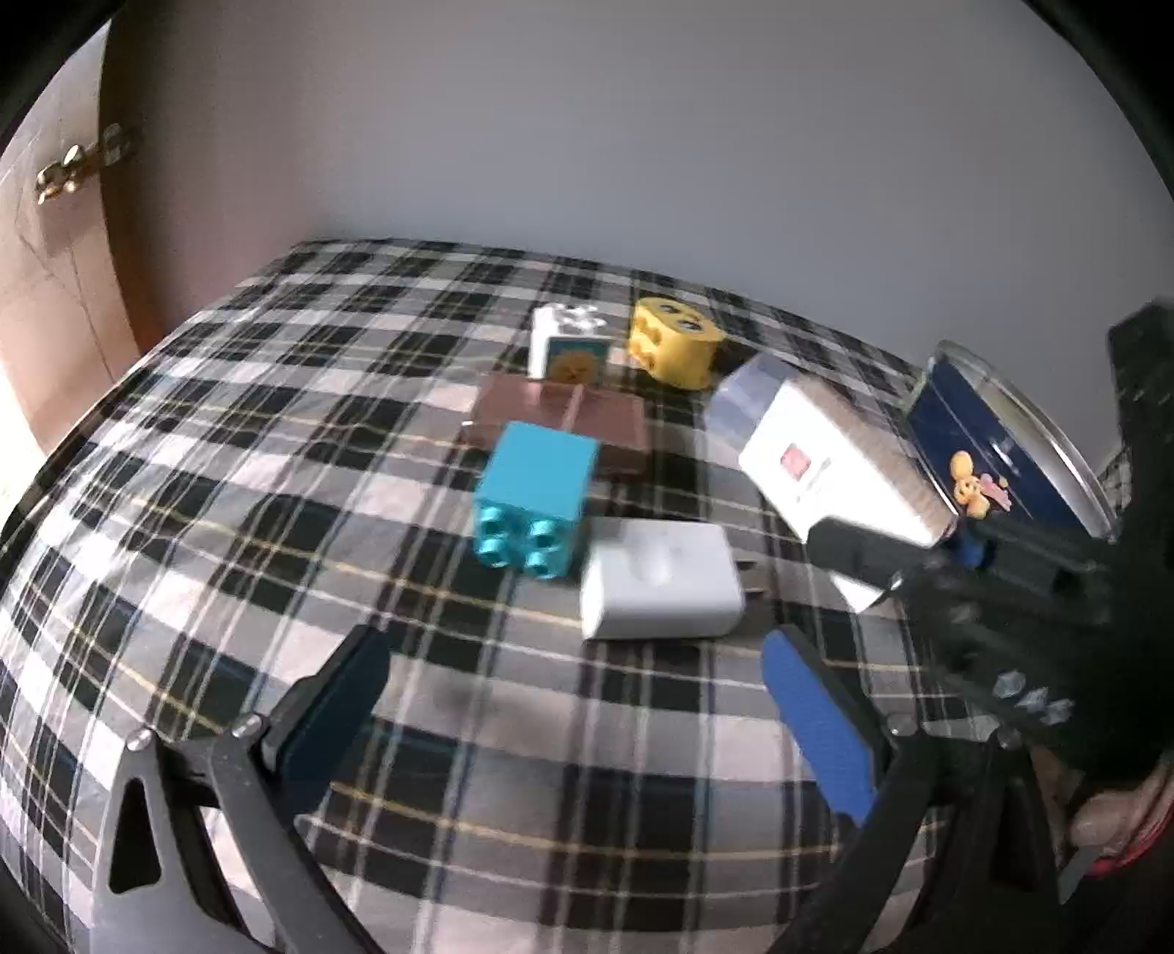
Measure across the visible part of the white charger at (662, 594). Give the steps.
True size ≈ 3.8 cm
Edge pixels: (662, 520), (662, 638)
Size in pixels = 638 − 520 = 118 px
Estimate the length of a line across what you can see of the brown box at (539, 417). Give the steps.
True size ≈ 7.3 cm
Edge pixels: (474, 404), (647, 440)
Size in pixels = √((647 − 474)² + (440 − 404)²) = 177 px
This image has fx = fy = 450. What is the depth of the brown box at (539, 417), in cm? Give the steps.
Depth = focal length × true size / size in pixels = 450 × 7.3 / 177 = 18.6 cm
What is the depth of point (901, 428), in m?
0.274
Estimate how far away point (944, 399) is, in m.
0.222
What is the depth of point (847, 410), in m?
0.141
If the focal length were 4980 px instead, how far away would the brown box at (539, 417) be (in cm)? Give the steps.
Depth = focal length × true size / size in pixels = 4980 × 7.3 / 177 = 205.4 cm
